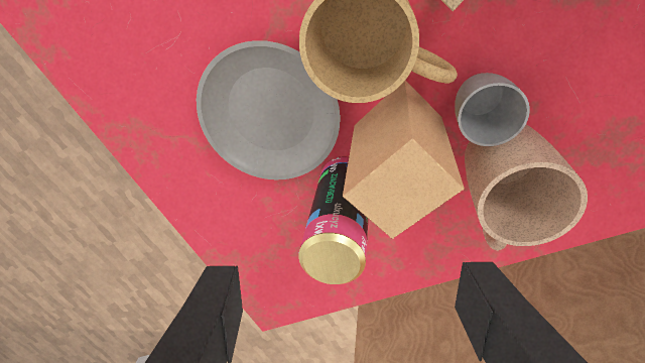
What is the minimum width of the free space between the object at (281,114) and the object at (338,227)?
Approx. 0.7 cm
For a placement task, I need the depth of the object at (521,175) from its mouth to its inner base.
Approx. 8.6 cm
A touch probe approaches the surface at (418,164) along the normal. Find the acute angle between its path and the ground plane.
Approx. 90 degrees
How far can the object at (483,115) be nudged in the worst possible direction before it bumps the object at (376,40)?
Approx. 1.5 cm
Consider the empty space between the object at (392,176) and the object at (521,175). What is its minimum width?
Approx. 3.3 cm
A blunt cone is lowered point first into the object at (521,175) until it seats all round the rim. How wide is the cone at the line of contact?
Approx. 7.0 cm
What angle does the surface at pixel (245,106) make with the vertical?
Approx. 90 degrees
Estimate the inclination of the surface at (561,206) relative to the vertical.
Approx. 0 degrees
